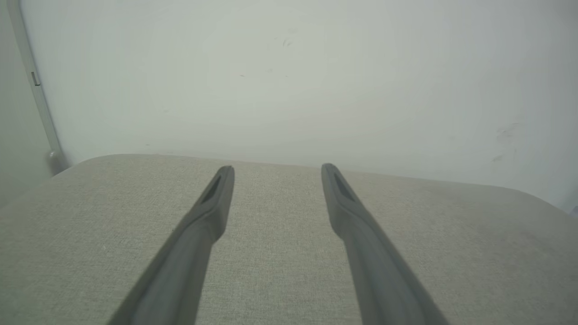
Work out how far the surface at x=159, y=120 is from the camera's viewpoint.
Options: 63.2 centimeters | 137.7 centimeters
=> 63.2 centimeters
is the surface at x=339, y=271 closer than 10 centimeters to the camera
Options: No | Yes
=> No
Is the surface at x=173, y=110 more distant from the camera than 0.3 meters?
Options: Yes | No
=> Yes
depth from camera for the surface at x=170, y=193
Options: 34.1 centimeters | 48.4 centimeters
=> 34.1 centimeters
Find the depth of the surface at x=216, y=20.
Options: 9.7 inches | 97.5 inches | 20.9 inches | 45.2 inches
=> 20.9 inches
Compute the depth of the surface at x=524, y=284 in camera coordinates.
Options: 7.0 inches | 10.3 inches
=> 10.3 inches
